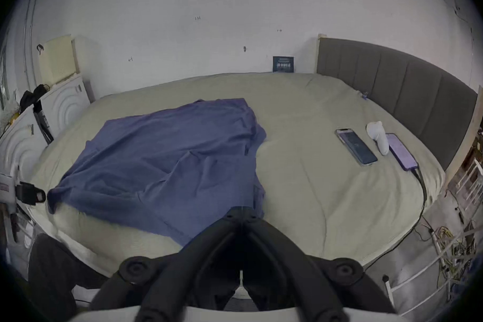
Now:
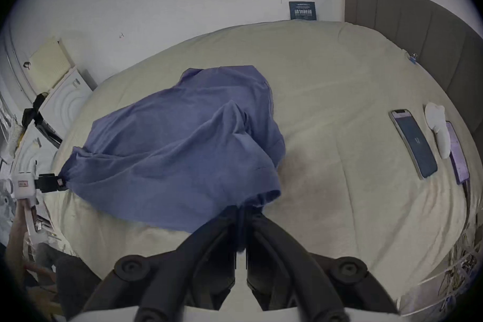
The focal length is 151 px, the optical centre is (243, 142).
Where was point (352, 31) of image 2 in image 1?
[319, 81]
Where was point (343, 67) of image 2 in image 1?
[305, 105]
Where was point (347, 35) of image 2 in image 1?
[314, 84]
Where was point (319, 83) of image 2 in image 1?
[286, 115]
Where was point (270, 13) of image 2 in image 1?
[257, 65]
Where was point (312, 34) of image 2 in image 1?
[287, 84]
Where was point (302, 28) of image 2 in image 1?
[280, 79]
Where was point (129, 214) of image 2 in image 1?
[149, 183]
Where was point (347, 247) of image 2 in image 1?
[309, 197]
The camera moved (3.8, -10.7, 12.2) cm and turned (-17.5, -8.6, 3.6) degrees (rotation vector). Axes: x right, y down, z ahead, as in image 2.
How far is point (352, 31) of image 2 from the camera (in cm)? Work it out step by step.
Same point in image 1: (319, 81)
Lens distortion: too large to triangulate
Estimated depth ≈ 42.1 cm
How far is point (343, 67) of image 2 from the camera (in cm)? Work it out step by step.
Same point in image 1: (305, 105)
Lens distortion: too large to triangulate
Estimated depth ≈ 28.3 cm
